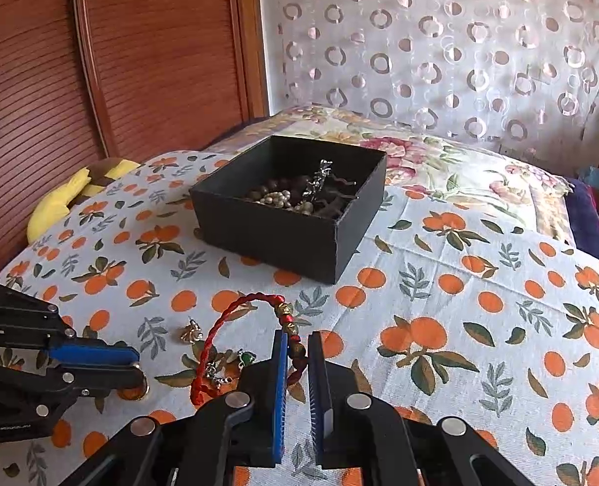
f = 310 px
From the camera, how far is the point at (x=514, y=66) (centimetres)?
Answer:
Roughly 127.6 cm from the viewpoint.
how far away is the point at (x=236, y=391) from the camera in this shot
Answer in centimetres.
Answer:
Approximately 7.9 cm.
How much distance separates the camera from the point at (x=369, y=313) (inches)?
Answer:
That's 7.8 in.
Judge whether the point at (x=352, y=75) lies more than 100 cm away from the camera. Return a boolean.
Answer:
true
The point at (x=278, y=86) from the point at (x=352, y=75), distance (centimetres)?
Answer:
Roughly 61.7 cm.
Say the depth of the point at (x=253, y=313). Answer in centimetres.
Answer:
About 20.4 cm from the camera.
